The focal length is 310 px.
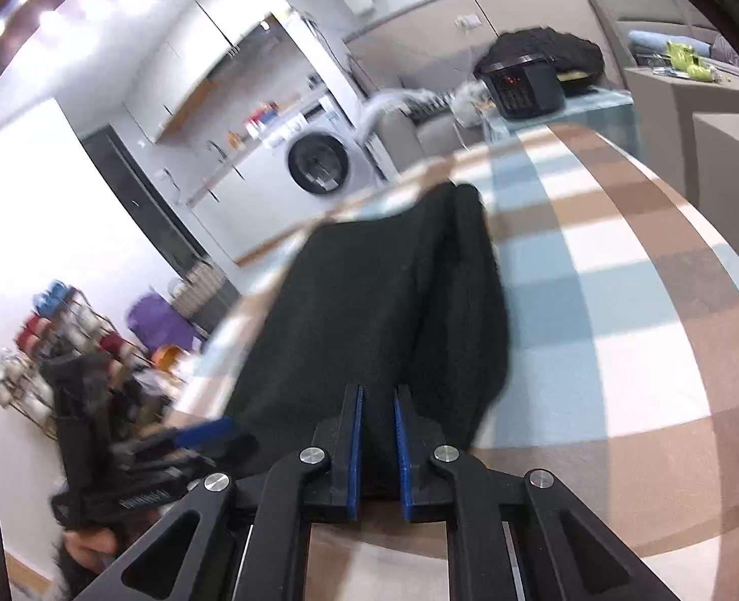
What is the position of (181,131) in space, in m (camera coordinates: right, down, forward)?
(-2.087, -1.919, 2.597)

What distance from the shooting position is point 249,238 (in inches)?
115.96

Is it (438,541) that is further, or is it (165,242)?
(165,242)

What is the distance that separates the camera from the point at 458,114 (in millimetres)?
1446

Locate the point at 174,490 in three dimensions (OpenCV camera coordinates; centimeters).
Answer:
(-10.7, 10.1, 11.9)

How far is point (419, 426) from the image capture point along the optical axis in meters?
0.092

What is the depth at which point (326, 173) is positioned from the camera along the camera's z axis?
221.6cm

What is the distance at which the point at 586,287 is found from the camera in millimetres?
184

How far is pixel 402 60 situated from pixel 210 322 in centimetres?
235.8

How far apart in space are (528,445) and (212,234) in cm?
346.0

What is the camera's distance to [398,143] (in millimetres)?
1720

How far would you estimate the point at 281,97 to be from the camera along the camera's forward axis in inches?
88.39

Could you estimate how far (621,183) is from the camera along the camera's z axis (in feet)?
0.770

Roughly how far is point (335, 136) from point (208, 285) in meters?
1.361

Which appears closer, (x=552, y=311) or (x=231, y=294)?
(x=552, y=311)

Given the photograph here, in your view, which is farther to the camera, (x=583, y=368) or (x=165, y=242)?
(x=165, y=242)

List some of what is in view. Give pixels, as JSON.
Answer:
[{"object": "sweater", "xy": [386, 314]}]

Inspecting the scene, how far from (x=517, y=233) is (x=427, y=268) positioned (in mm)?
118
